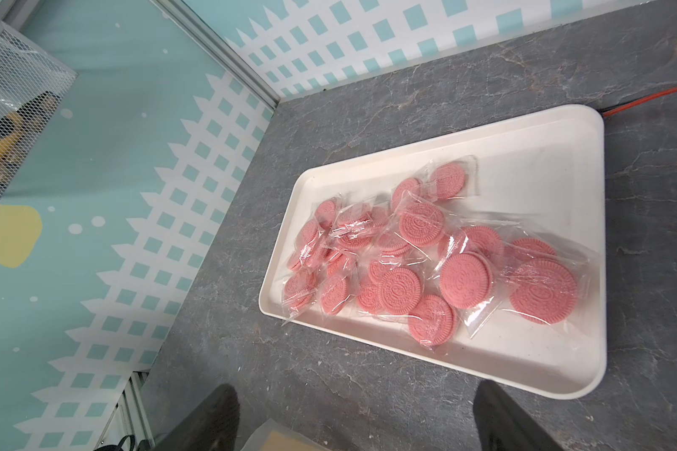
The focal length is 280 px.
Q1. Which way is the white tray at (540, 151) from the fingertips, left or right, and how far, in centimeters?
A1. right by 17.9 centimeters

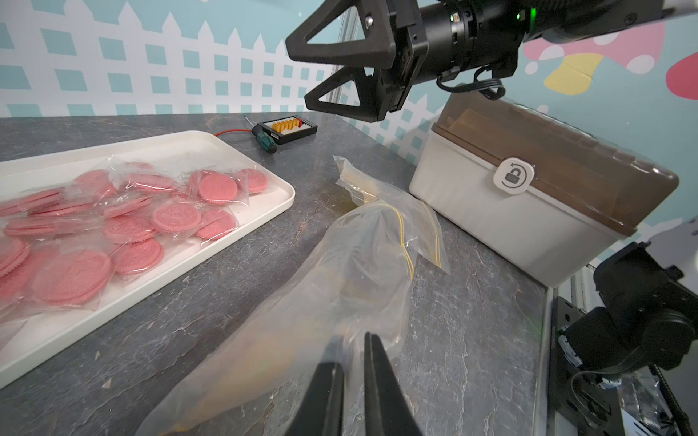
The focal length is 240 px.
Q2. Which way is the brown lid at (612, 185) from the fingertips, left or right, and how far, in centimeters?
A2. right by 35.0 centimeters

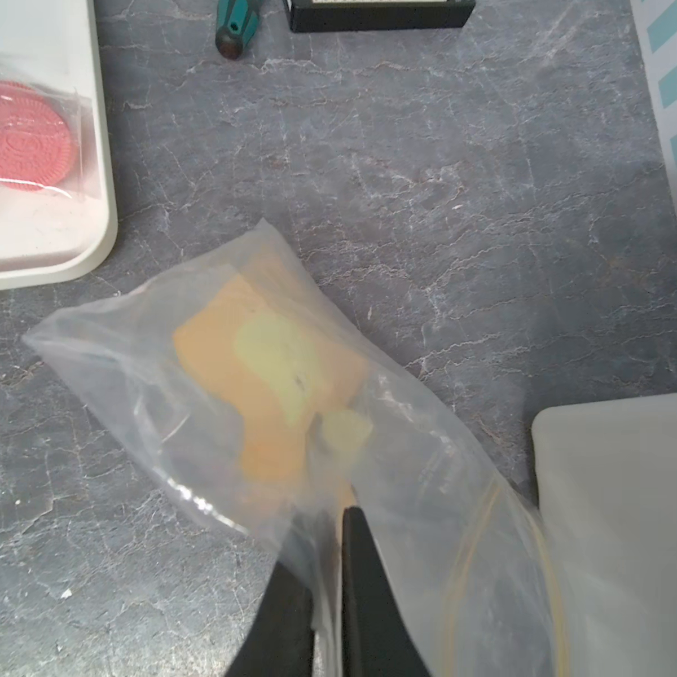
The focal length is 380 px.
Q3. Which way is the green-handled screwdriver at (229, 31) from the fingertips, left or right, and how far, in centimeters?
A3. left by 6.2 centimeters

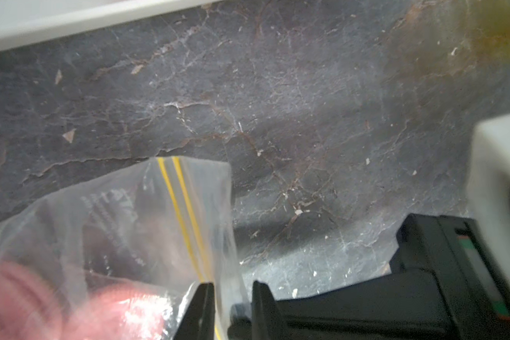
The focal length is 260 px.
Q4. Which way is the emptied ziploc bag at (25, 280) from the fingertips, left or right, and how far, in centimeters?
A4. left by 8.5 centimeters

